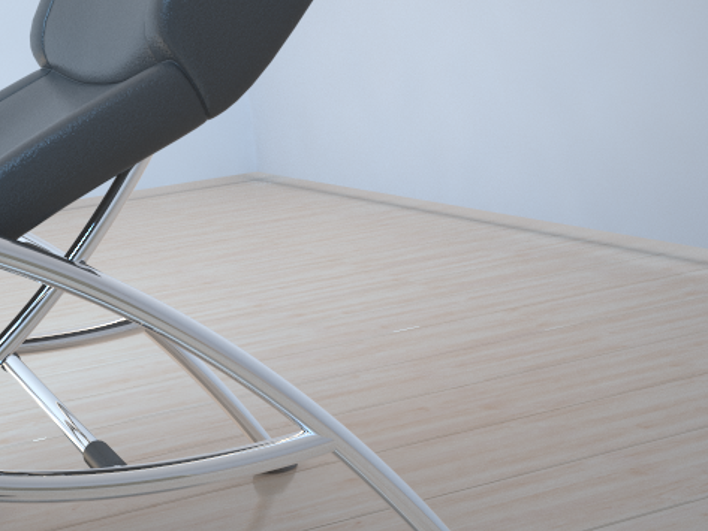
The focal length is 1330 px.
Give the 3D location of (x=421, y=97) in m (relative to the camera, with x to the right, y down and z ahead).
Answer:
(0.25, -0.62, 4.89)

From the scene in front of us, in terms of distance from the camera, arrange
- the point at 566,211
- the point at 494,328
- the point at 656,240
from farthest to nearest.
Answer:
the point at 566,211, the point at 656,240, the point at 494,328

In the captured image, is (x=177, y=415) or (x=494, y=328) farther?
(x=494, y=328)

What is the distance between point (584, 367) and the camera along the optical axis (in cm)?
274

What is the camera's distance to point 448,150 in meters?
4.77

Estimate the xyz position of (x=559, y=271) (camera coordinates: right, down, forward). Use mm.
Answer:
(558, 14, 3690)

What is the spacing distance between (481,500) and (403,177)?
3132 millimetres

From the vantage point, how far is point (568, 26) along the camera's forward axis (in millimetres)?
3969

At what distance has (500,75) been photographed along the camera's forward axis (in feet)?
14.3

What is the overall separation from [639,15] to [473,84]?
0.95 m

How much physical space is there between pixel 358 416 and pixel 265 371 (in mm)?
1135

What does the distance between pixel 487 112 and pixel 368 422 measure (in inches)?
85.3

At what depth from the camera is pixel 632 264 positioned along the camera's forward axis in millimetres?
3692

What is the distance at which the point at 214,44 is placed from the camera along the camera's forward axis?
4.57ft

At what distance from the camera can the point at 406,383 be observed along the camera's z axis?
275cm

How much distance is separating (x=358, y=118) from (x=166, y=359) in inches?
96.6

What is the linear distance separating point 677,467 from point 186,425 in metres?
0.95

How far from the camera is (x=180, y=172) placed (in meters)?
6.42

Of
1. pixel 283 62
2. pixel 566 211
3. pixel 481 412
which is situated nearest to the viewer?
pixel 481 412

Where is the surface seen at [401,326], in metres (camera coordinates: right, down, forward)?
(0.11, 0.15, 3.23)

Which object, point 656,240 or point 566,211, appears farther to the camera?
point 566,211

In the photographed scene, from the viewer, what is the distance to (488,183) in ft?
14.9

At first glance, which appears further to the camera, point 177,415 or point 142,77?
point 177,415
